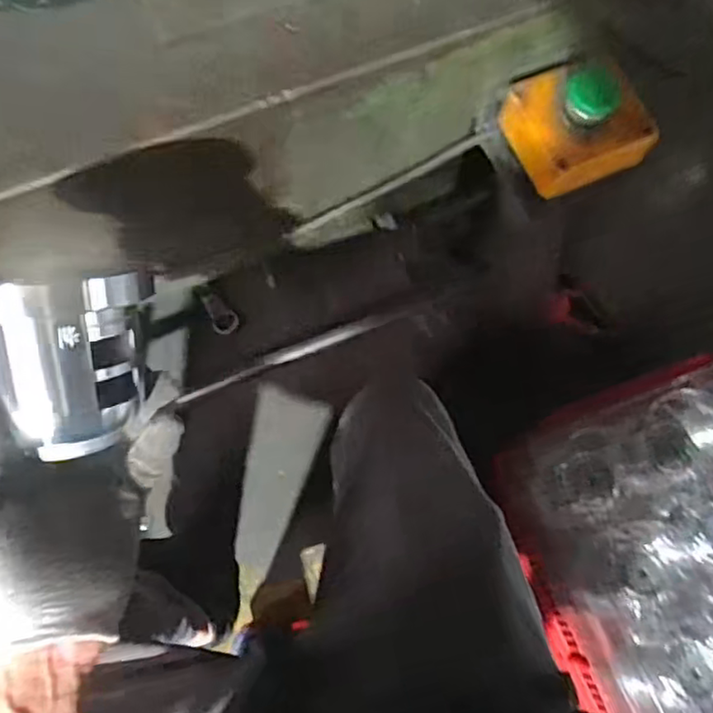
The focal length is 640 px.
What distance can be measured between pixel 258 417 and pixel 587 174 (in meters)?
0.770

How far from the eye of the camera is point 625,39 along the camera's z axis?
121.7 centimetres

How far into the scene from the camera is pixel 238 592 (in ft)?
3.322

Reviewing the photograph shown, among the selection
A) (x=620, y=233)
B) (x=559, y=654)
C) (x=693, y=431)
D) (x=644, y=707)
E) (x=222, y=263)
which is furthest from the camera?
(x=620, y=233)

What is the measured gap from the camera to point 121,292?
11.51 inches

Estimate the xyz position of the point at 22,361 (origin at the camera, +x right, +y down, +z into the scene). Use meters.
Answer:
(-0.146, 0.002, 0.278)

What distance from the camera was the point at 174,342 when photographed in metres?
1.104

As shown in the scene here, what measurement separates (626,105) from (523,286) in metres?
0.463

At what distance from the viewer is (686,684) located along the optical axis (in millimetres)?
644

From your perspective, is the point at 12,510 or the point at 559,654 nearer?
the point at 12,510

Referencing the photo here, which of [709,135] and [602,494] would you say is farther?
[709,135]

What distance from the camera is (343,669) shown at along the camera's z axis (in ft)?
1.382

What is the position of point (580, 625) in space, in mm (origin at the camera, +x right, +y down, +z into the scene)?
(248, 298, 705)

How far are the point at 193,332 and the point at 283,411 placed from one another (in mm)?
210

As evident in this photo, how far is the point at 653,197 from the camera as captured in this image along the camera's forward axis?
50.70 inches

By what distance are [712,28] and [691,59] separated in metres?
0.065

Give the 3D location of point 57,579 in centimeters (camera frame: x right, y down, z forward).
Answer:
(-13.0, 9.7, 27.6)

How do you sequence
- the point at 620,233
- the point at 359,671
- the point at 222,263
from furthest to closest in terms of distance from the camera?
the point at 620,233, the point at 222,263, the point at 359,671

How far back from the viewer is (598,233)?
4.583ft

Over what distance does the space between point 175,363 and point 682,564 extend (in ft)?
2.666

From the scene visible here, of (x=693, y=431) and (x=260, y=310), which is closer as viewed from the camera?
(x=693, y=431)

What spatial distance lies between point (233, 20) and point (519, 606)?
0.444 meters

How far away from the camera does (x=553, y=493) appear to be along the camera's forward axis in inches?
27.30
